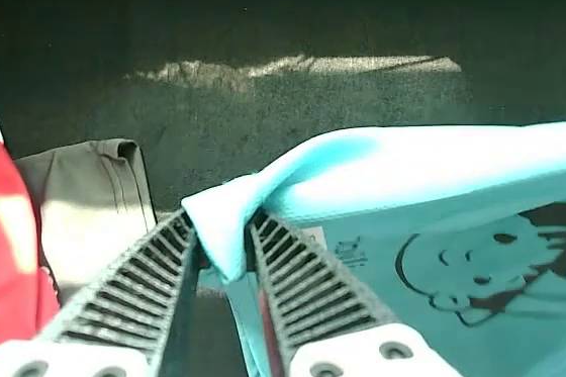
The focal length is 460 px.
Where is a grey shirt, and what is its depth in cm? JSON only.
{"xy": [88, 203], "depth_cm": 31.0}
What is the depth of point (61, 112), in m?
0.345
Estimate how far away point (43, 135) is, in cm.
34.1
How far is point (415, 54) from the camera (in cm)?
34.4
